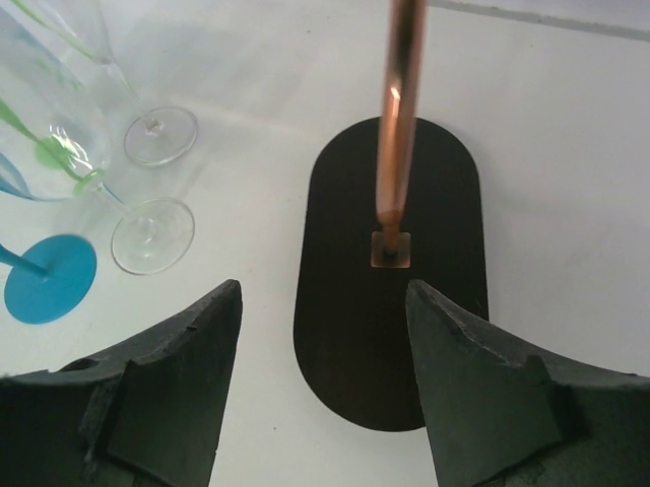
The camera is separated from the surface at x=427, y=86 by 35.6 cm.
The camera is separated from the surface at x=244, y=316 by 27.9 cm.
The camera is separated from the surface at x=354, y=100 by 35.7 cm.
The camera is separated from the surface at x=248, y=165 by 33.9 cm.
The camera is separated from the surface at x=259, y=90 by 37.8 cm.
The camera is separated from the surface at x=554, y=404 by 5.3 cm.
